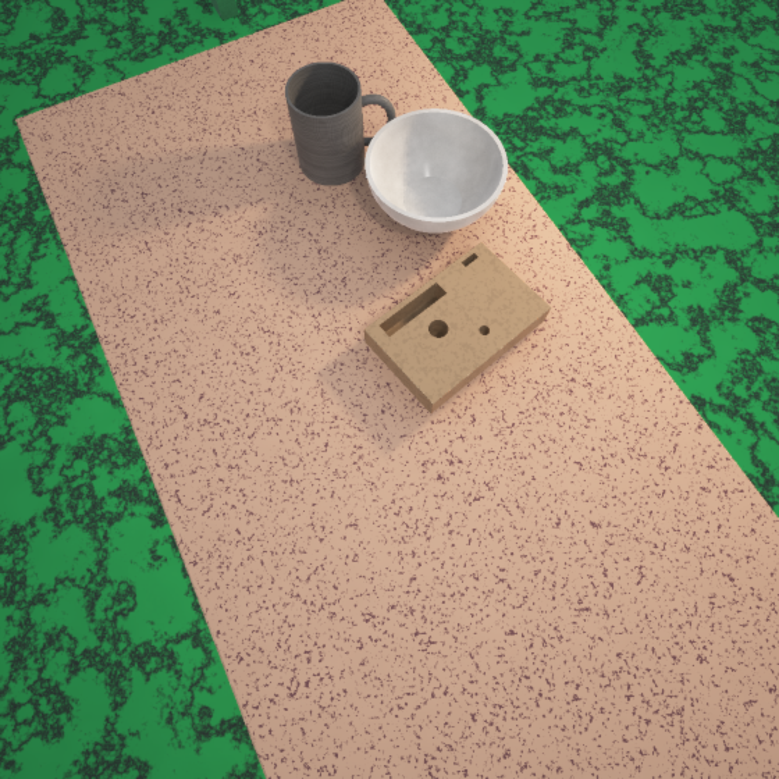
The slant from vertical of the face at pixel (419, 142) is 34°.
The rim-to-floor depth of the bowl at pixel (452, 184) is 6 cm.
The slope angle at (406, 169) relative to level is 43°.
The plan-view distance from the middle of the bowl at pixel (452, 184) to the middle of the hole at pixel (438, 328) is 18 cm.
